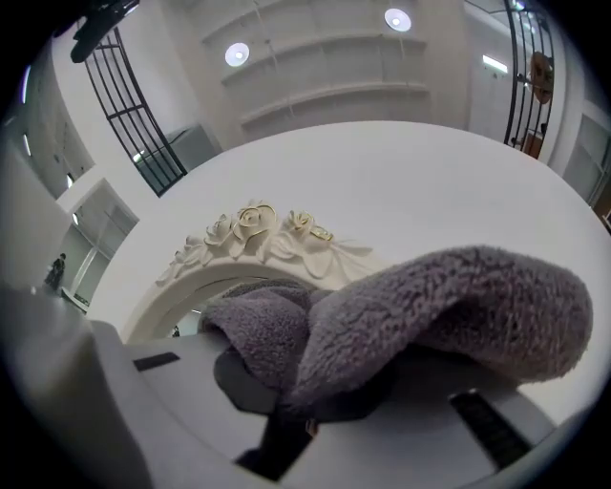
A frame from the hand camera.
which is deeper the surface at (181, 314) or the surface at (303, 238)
surface at (181, 314)

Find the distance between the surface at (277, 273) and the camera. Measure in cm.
13.4

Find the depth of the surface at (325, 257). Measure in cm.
11.7

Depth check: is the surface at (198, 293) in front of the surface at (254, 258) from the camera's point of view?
no

